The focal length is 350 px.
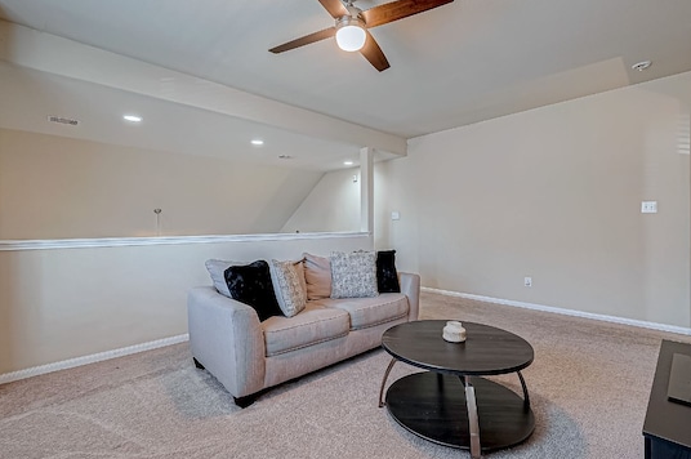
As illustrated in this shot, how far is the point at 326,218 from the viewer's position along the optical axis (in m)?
7.17

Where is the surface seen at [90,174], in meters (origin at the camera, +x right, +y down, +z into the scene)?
(-3.18, -0.69, 4.38)

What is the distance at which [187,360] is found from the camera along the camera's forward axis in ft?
8.93

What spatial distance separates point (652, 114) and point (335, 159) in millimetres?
3913

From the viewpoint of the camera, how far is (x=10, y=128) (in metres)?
3.64

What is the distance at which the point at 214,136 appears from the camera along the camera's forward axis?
4.05 m

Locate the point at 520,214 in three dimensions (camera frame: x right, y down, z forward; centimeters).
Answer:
(215, -19, 424)

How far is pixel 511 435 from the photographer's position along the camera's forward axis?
1.67m

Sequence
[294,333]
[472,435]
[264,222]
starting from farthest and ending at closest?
[264,222] > [294,333] > [472,435]

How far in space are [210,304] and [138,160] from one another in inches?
128

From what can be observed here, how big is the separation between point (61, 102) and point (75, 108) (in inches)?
5.6

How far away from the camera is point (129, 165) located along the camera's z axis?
4.54 m

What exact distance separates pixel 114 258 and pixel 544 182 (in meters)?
4.44

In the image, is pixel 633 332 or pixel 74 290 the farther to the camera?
pixel 633 332

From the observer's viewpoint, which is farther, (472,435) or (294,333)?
(294,333)

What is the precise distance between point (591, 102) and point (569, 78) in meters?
0.75

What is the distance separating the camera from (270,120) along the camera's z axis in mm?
3632

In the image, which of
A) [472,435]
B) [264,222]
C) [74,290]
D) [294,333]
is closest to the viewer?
[472,435]

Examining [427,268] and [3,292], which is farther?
[427,268]

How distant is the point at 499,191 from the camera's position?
4432 mm

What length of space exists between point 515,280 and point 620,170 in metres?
1.63

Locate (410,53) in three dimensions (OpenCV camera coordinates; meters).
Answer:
(0.51, -1.37, 2.68)

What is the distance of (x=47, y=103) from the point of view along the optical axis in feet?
9.87
